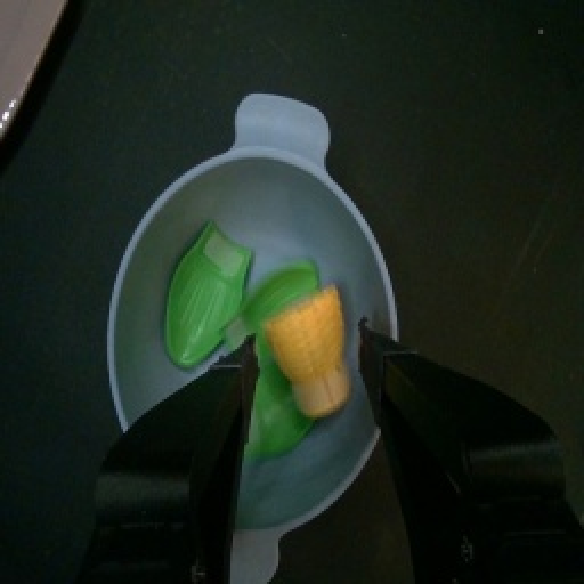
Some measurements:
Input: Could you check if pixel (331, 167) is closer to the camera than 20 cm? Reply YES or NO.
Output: YES
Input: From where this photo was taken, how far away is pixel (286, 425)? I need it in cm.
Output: Its depth is about 13.1 cm.
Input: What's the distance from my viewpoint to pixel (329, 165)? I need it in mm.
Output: Approximately 134 mm.
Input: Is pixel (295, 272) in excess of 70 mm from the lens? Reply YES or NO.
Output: YES
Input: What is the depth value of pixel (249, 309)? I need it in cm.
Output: About 12.9 cm from the camera.
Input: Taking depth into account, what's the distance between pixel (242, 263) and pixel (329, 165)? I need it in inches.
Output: The distance is about 1.7 in.
